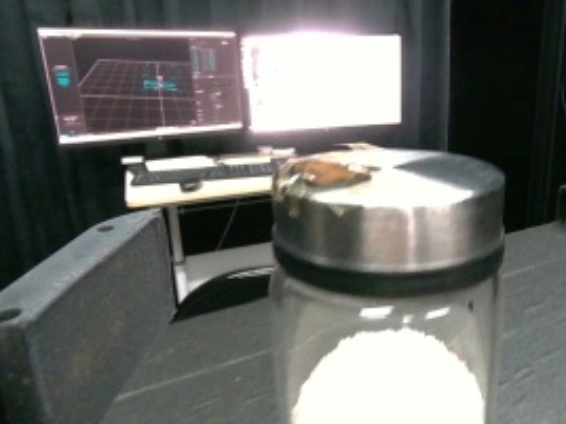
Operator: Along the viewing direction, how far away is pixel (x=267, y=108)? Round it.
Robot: 1.69 m.
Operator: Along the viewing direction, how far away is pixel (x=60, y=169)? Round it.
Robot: 1.71 m.
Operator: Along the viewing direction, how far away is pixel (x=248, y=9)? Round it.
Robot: 1.72 m.
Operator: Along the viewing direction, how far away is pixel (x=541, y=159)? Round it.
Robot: 1.18 m.
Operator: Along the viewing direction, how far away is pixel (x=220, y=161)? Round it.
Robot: 1.70 m.
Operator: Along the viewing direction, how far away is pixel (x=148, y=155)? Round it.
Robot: 1.71 m.
